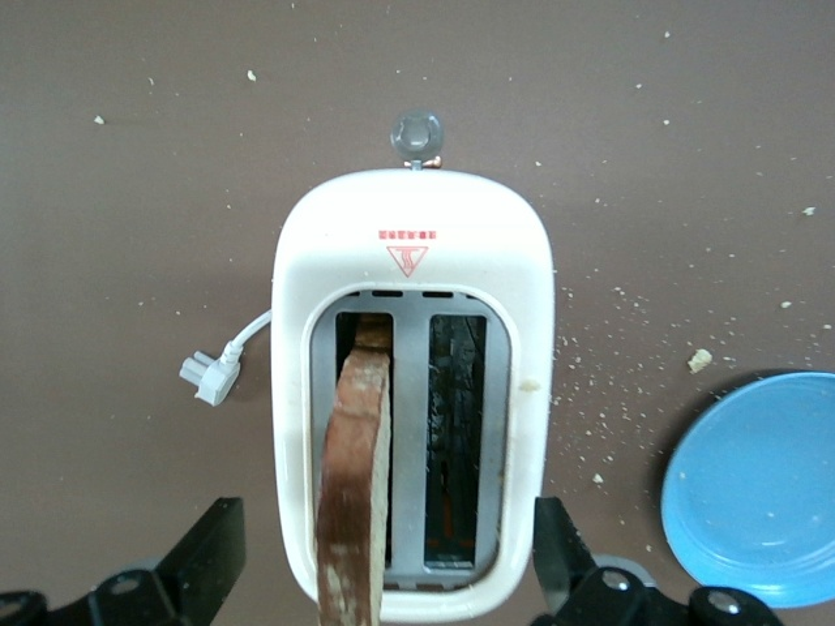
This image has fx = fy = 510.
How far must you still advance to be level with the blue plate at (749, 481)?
approximately 229 mm
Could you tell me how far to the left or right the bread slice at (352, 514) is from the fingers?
left: 12 mm
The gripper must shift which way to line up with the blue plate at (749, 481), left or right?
right
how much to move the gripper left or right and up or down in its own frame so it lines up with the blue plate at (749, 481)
right: 272 mm, then down: 89 mm
